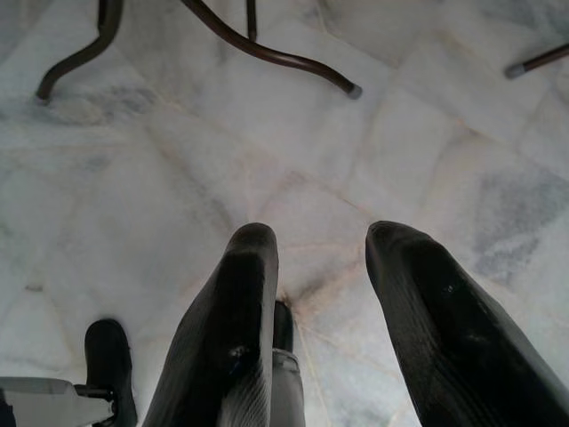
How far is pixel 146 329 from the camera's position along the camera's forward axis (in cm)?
64.0

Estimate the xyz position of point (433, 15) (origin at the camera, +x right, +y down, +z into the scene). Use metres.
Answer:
(0.343, -0.449, 0.823)

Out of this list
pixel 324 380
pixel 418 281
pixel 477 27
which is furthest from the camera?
pixel 477 27

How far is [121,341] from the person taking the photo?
2.061ft

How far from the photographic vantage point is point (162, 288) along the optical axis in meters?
0.654

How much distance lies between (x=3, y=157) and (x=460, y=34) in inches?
39.71

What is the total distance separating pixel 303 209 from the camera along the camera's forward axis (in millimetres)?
682

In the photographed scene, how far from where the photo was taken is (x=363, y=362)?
0.627 metres

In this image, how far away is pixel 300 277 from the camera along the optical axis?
65.6 centimetres

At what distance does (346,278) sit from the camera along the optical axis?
0.656 metres

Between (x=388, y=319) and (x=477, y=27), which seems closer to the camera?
(x=388, y=319)

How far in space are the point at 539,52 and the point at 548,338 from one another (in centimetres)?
62.1

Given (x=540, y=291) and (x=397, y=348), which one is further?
(x=540, y=291)

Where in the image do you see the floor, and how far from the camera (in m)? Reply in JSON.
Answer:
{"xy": [161, 178], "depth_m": 0.695}

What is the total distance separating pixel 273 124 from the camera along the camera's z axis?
0.716 m

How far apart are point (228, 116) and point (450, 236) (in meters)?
0.488

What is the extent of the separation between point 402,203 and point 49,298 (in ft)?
2.223

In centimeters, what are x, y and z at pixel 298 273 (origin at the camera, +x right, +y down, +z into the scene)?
(2.4, 11.6, 65.8)
